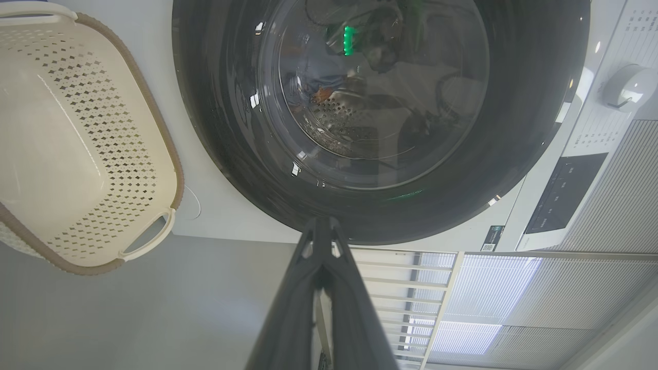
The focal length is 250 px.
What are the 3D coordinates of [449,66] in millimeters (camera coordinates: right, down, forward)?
(152, -143, 310)

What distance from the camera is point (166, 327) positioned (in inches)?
22.59

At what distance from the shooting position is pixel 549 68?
25.1 centimetres

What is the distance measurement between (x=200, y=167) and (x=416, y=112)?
37.3 centimetres

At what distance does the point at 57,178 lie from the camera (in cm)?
36.6

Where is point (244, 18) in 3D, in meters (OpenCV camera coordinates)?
(-0.100, -0.193, 0.293)

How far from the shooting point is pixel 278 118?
1.264 feet

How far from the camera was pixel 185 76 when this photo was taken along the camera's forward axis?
0.322 metres

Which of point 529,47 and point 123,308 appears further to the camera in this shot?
point 123,308

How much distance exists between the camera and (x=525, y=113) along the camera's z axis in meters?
0.282

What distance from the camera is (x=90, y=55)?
12.82 inches

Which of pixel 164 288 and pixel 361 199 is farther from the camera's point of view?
pixel 164 288

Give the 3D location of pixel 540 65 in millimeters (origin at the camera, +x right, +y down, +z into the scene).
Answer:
(224, -121, 254)

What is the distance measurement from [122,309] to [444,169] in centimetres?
63.1

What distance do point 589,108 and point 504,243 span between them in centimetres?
25.1

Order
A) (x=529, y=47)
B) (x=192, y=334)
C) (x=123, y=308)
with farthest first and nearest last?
(x=192, y=334) > (x=123, y=308) > (x=529, y=47)

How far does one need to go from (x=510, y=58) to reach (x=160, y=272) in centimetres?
73.7

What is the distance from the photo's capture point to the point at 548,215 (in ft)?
1.338

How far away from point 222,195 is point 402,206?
1.079 ft

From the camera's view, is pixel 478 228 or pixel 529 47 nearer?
pixel 529 47

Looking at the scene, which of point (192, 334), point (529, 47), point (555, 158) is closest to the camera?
point (529, 47)

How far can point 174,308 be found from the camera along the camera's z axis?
60.2 cm

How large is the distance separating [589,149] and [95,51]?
2.304 feet
